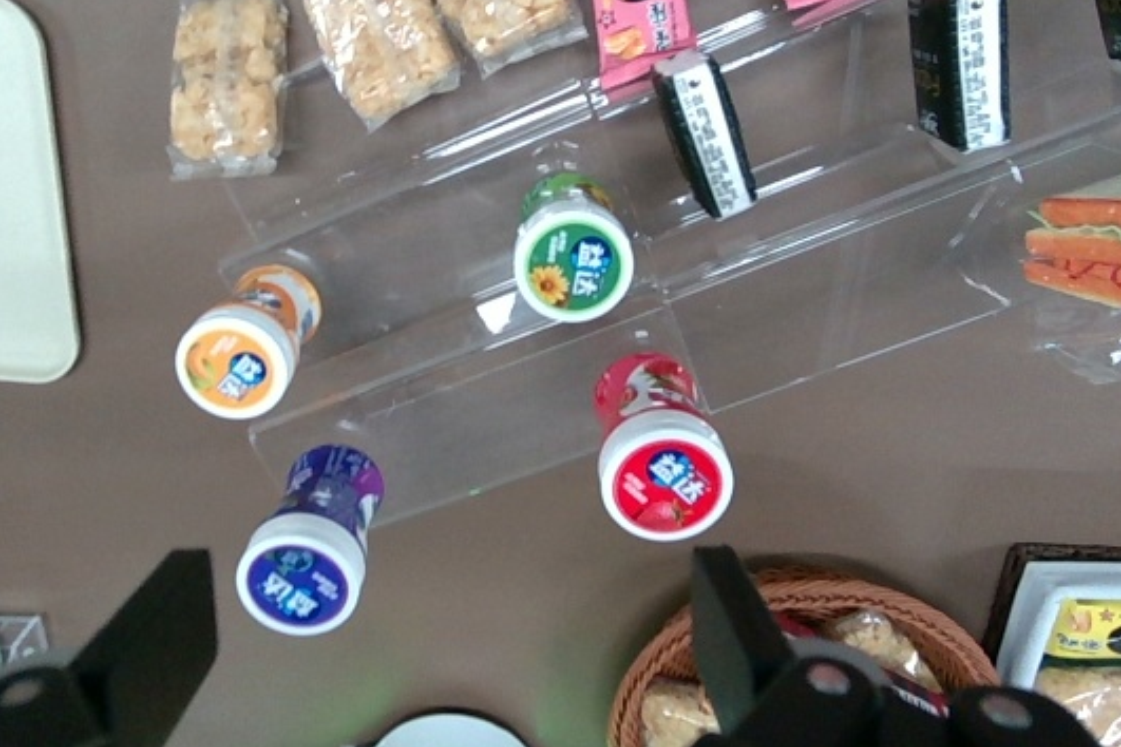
<question>Would shifting the sandwich at column 1105, row 243 to the left, in the camera's view, reduce its clearance from the white round lid at column 302, row 564?</question>
<answer>yes</answer>
<question>Is the sandwich at column 1105, row 243's pixel x-coordinate greater than half the image width?</question>
<answer>yes</answer>
<question>If the camera turned toward the white round lid at column 302, row 564 and badly overshot, from which edge of the view would the white round lid at column 302, row 564 leave, left or right?</question>
<answer>right</answer>
<question>If the photo is cropped starting at the lower edge, would the white round lid at column 302, row 564 be removed before the sandwich at column 1105, row 243?</question>
<answer>yes</answer>
